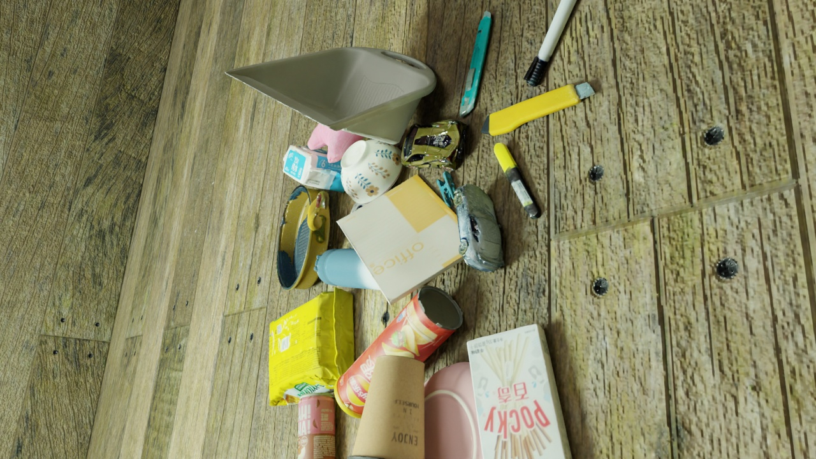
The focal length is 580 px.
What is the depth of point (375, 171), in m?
0.912
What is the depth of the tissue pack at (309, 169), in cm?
109.1
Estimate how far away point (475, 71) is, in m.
0.832
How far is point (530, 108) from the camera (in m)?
0.712
